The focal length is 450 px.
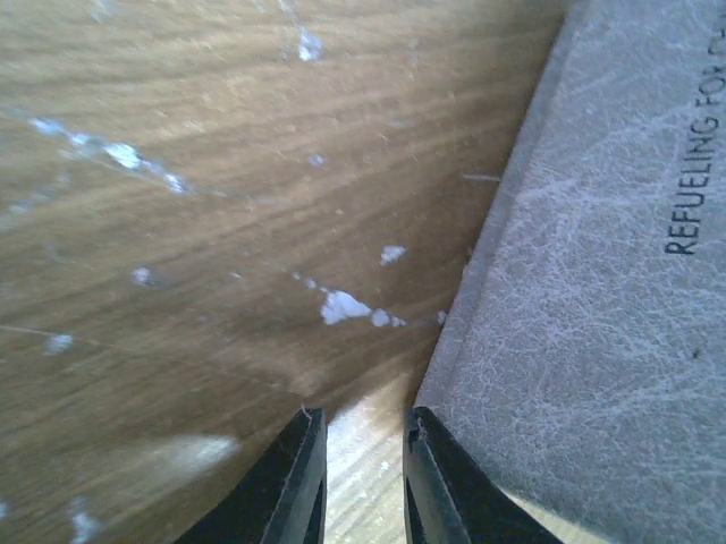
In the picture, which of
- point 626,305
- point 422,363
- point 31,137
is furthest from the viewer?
point 422,363

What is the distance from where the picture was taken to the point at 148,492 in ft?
0.25

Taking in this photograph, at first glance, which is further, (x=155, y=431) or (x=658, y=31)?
(x=658, y=31)

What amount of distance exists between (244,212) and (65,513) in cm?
5.7

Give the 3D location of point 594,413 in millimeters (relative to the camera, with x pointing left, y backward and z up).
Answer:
(-45, -85, -26)

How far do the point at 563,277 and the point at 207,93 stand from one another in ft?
0.28

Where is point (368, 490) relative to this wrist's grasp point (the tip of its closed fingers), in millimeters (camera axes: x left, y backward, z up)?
(-1, -15, -19)

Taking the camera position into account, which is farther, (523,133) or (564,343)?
(523,133)

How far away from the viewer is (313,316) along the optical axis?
96 mm

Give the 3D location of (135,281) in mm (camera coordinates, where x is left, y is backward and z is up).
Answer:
(37, -73, -1)

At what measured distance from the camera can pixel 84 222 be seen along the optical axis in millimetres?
67

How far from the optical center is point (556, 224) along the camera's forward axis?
11.0 centimetres

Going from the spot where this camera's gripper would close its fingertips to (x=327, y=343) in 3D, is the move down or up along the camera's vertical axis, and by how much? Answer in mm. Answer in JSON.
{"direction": "up", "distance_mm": 19}

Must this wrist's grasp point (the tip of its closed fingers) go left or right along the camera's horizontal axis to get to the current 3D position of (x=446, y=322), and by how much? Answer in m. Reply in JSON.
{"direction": "right", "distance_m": 0.023}

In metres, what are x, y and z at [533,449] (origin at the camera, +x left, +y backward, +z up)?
(-0.035, -0.089, -0.035)

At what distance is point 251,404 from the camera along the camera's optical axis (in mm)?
88

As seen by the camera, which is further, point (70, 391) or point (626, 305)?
point (626, 305)

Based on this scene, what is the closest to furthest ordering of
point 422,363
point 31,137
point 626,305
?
point 31,137 < point 626,305 < point 422,363

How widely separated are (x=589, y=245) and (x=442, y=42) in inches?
2.52

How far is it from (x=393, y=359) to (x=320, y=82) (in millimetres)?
67

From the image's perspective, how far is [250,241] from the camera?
0.09m

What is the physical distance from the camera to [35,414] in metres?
0.07

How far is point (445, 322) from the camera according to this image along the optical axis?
12.4 cm

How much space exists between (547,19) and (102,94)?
5.58 inches

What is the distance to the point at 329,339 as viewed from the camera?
99 mm

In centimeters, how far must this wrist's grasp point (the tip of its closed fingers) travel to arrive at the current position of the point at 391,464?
2.6

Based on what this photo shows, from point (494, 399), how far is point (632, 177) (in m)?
0.06
